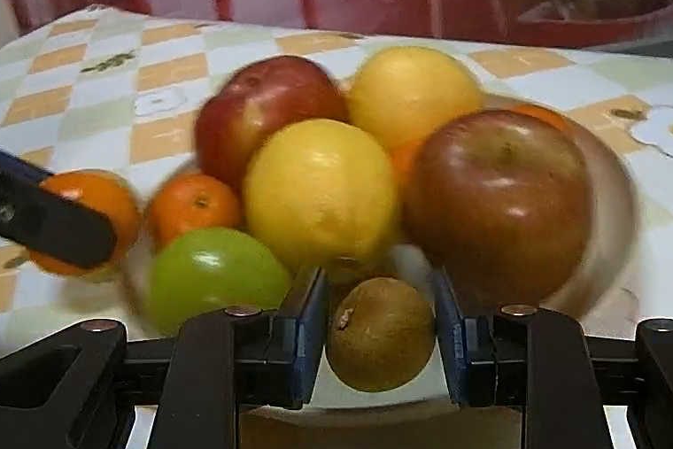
(1) If the image is rotated 180 degrees, which side of the green fruit at 212,268 does the large lemon at 321,185 end up on: left or right?
Solution: left
(2) If this photo were mirrored by mistake, on which side of the green fruit at 212,268 would the large lemon at 321,185 appear, right or left?
Solution: left
